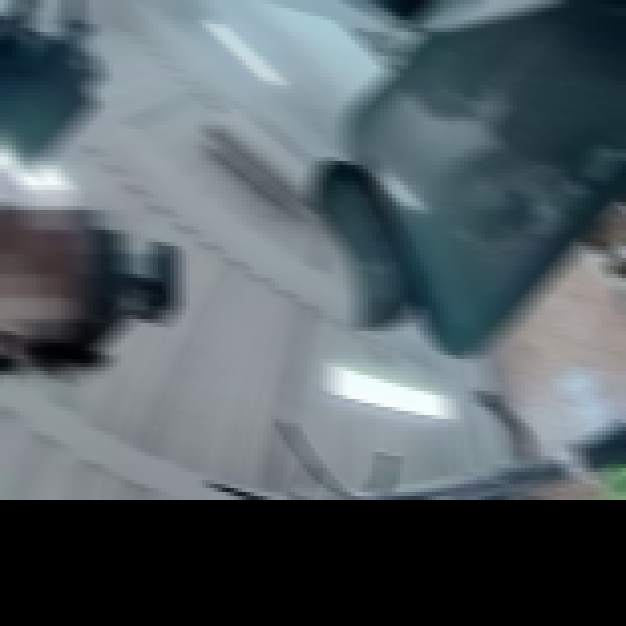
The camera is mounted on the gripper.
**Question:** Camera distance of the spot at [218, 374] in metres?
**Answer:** Roughly 2.06 meters

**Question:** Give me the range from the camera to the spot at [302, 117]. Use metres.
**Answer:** Roughly 3.94 meters

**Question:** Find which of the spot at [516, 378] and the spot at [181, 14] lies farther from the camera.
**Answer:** The spot at [181, 14]

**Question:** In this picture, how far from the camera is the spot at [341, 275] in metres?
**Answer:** Roughly 3.21 meters

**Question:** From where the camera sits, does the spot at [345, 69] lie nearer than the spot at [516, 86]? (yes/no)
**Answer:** No

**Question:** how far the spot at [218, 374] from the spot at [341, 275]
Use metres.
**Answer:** Roughly 1.59 meters

